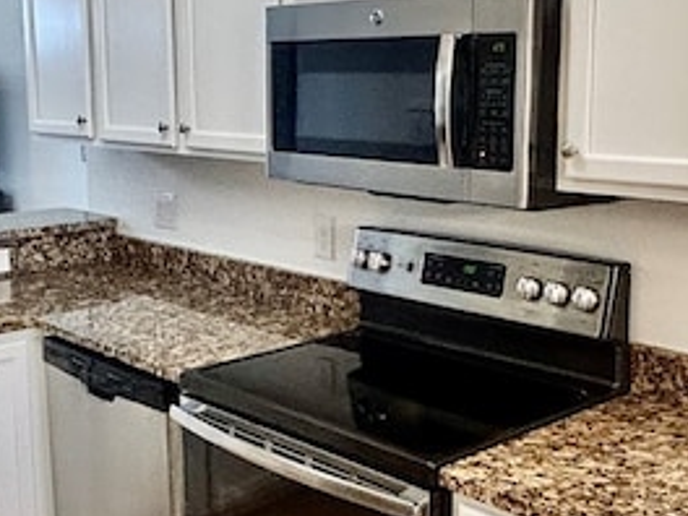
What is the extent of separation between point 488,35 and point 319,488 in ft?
2.88

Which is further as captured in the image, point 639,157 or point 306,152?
point 306,152

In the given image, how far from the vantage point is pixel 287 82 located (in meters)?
2.25

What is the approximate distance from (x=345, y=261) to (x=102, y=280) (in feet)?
3.26

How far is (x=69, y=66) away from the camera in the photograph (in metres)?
3.07

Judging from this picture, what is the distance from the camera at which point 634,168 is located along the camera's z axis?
172 centimetres

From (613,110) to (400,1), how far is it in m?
0.47

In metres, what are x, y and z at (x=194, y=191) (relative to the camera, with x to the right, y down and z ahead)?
(-0.47, -0.21, 3.16)

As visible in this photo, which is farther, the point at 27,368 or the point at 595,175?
the point at 27,368

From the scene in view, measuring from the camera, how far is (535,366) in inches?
85.0

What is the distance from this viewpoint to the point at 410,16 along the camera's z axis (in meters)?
1.93

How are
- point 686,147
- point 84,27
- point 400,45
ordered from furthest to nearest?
point 84,27
point 400,45
point 686,147

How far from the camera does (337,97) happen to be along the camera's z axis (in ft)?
7.01

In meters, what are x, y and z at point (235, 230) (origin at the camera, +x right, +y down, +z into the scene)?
(-0.33, -0.08, 3.02)

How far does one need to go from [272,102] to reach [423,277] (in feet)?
1.74

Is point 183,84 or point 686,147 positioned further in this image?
point 183,84

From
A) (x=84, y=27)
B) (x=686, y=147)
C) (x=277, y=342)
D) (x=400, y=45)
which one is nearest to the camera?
(x=686, y=147)

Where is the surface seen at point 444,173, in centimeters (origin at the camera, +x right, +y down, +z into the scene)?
(19, -16, 191)

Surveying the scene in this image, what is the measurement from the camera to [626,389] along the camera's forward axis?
2.06 m

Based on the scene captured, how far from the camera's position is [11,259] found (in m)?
3.31

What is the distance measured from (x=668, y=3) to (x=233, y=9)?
1.17m

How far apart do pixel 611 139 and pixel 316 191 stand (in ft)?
3.71

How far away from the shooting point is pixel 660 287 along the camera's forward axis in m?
2.02
